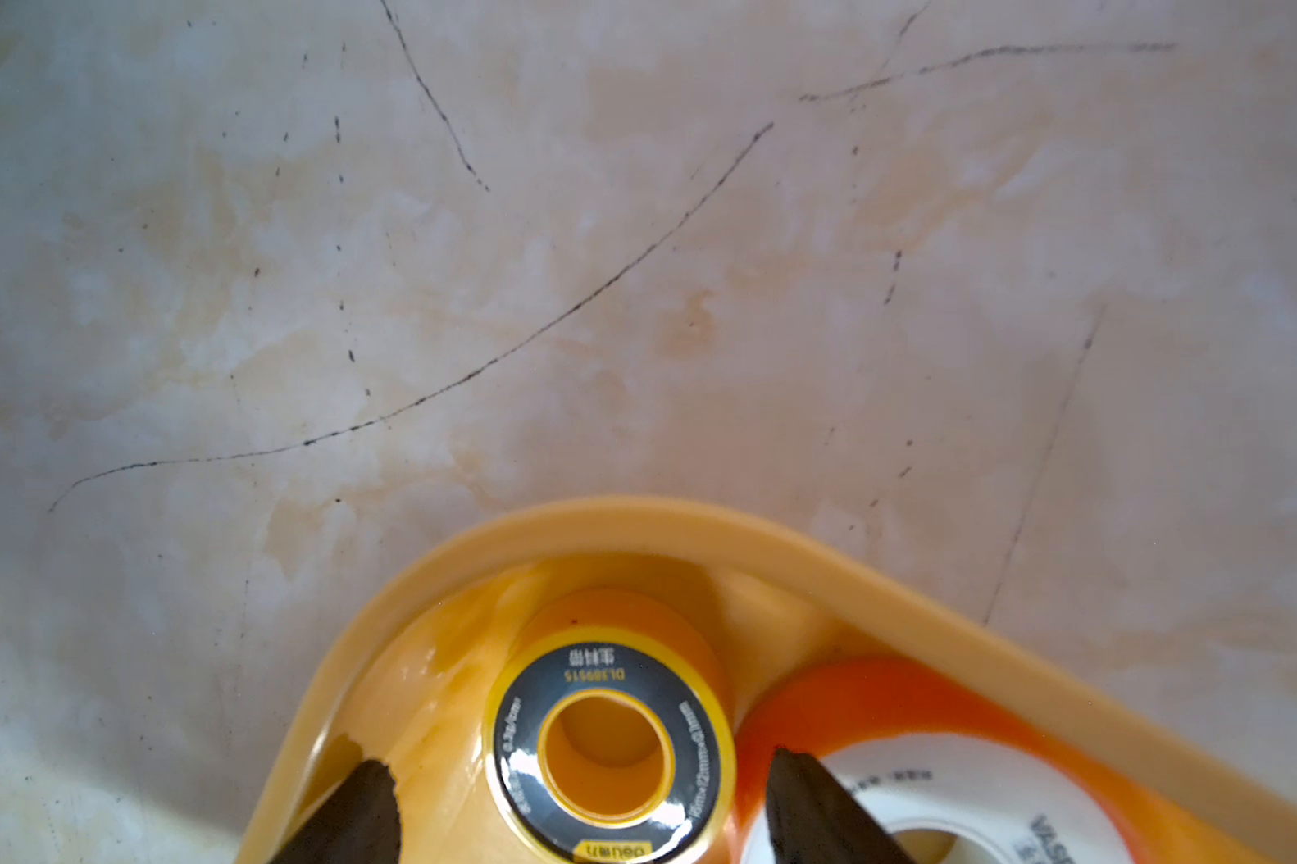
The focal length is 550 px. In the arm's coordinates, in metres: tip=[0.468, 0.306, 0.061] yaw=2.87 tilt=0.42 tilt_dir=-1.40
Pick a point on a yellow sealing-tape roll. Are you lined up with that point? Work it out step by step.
Yellow sealing-tape roll: at (605, 725)
Going straight down, the gripper lands at: (612, 708)
Gap right in the image ≈ -0.001 m
Gap up in the image ≈ -0.004 m
Image right, in the arm's axes = (cos(yaw), sin(yaw)) = (cos(2.87), sin(2.87)) = (-0.963, 0.268)
Image up, in the arm's axes = (-sin(yaw), cos(yaw)) = (-0.268, -0.963)
Move = gap right * image right + gap up * image up = -0.001 * (-0.963, 0.268) + (-0.004) * (-0.268, -0.963) = (0.002, 0.004) m
Goal = tip + move = (0.468, 0.306) + (0.002, 0.004) = (0.470, 0.310) m
Distance to move = sqrt(0.002^2 + 0.004^2) = 0.004 m
Lined up (within 0.02 m)? 0.004 < 0.02, so yes
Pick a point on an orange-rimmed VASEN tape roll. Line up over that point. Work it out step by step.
Orange-rimmed VASEN tape roll: at (998, 807)
Going straight down, the gripper lands at: (612, 708)
Gap right in the image ≈ 0.072 m
Gap up in the image ≈ -0.005 m
Image right, in the arm's axes = (cos(yaw), sin(yaw)) = (cos(2.87), sin(2.87)) = (-0.963, 0.268)
Image up, in the arm's axes = (-sin(yaw), cos(yaw)) = (-0.268, -0.963)
Move = gap right * image right + gap up * image up = 0.072 * (-0.963, 0.268) + (-0.005) * (-0.268, -0.963) = (-0.068, 0.024) m
Goal = tip + move = (0.468, 0.306) + (-0.068, 0.024) = (0.400, 0.330) m
Distance to move = sqrt((-0.068)^2 + 0.024^2) = 0.072 m
Lined up already (within 0.02 m)? 0.072 >= 0.02, so no
